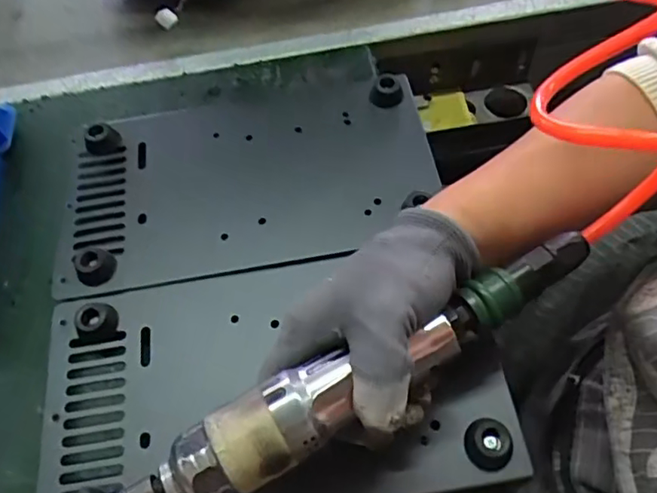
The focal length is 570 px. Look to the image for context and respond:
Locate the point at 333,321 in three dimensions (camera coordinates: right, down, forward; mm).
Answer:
(2, 36, 274)

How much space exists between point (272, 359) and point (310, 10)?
37.6cm

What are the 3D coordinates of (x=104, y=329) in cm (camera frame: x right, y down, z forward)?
(-13.9, 5.1, 35.4)

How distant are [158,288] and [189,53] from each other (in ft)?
0.784

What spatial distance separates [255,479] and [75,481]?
0.398 ft

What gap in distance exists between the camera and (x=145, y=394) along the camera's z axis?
0.340 m

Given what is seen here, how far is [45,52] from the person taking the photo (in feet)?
1.726

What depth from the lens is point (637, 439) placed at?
0.289 metres

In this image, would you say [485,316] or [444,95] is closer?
[485,316]

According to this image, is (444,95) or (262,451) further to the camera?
(444,95)

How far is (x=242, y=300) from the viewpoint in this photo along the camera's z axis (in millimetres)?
362

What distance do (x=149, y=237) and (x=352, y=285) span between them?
0.178 meters

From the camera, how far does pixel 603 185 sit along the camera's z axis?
308 mm

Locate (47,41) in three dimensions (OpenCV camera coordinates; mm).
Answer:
(-262, -190, 532)

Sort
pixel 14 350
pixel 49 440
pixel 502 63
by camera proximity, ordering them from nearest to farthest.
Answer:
pixel 49 440 → pixel 14 350 → pixel 502 63

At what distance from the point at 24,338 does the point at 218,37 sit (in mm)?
301

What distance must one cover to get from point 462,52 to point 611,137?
0.306 metres

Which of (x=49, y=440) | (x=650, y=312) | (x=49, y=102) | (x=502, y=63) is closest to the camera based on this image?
(x=650, y=312)

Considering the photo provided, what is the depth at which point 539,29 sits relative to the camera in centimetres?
50.5

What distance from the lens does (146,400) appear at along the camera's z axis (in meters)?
0.338

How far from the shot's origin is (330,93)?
0.455m

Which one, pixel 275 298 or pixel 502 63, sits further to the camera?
pixel 502 63

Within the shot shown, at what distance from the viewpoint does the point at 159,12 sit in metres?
0.471
